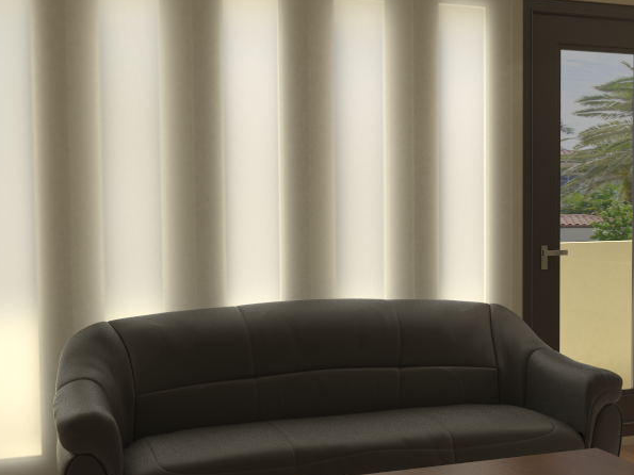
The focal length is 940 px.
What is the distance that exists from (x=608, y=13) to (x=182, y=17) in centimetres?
232

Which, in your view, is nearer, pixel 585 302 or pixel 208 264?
pixel 208 264

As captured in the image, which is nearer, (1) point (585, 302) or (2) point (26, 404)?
(2) point (26, 404)

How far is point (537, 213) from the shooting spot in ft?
16.5

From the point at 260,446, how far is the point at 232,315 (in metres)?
0.79

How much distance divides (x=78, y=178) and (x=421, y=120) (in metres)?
1.68

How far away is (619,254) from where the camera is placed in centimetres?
523

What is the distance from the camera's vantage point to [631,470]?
3.02 metres

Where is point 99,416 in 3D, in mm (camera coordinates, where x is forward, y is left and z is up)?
(3358, 755, -627)

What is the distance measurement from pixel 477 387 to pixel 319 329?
83 centimetres

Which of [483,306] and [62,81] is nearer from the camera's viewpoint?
[62,81]

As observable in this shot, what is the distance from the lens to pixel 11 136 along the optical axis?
13.9 ft

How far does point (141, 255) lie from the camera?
14.4ft

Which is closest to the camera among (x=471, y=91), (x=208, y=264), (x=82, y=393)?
(x=82, y=393)

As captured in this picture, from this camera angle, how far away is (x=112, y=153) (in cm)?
435

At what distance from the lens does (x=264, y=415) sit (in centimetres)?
411

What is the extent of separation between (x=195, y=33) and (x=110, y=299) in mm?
1280

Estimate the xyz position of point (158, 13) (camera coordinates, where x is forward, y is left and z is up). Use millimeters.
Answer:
(4390, 715, 1016)

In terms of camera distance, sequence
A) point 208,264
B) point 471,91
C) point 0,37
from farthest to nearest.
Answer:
point 471,91 > point 208,264 > point 0,37

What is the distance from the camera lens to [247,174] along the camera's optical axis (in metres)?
4.53

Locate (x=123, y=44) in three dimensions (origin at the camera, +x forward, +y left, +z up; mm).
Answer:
(4347, 863, 865)

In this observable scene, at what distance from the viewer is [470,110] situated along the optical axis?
4853mm

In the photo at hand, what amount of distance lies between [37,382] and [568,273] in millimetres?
2789
